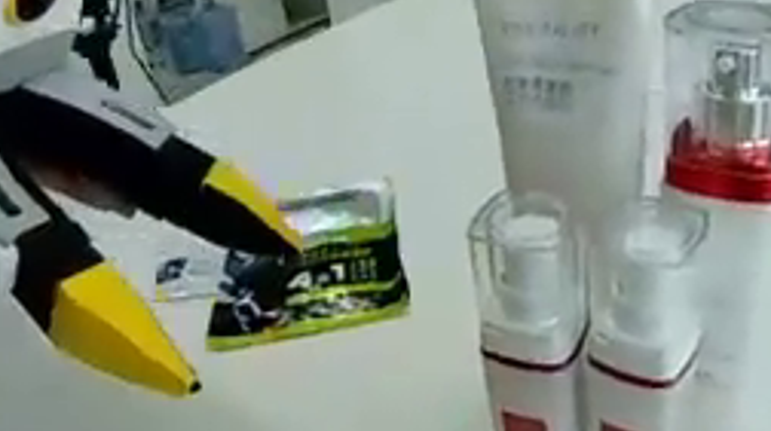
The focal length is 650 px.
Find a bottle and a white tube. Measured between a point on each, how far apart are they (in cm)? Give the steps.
Bottle: pixel (521, 233), depth ≈ 16.7 cm
White tube: pixel (567, 29), depth ≈ 17.8 cm
Difference across the image ≈ 6.0 cm
Depth difference = 17.8 - 16.7 = 1.1 cm
Total distance = √(difference across the image² + depth difference²) = √(6.0² + 1.1²) = 6.1 cm
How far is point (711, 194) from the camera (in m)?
0.167
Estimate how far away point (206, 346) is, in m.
0.327
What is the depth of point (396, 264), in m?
0.368
